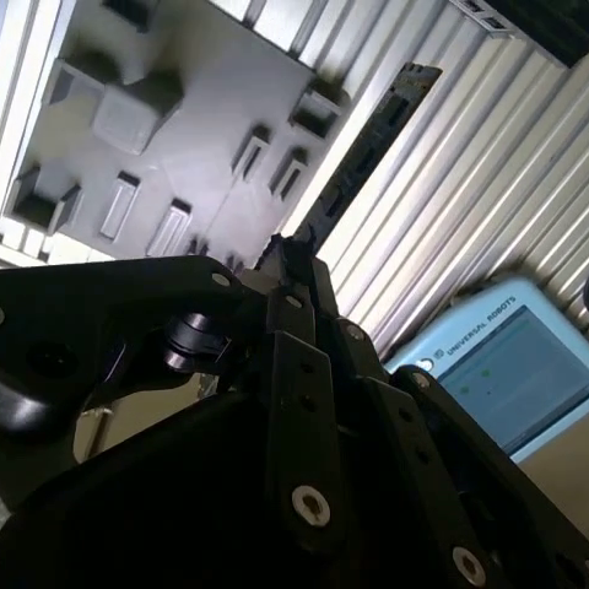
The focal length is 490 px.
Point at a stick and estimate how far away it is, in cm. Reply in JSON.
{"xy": [373, 136], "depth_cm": 15.2}
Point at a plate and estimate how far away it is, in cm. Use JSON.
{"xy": [184, 111], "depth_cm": 37.3}
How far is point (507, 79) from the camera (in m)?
0.38
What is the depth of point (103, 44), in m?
0.35
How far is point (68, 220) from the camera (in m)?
0.41
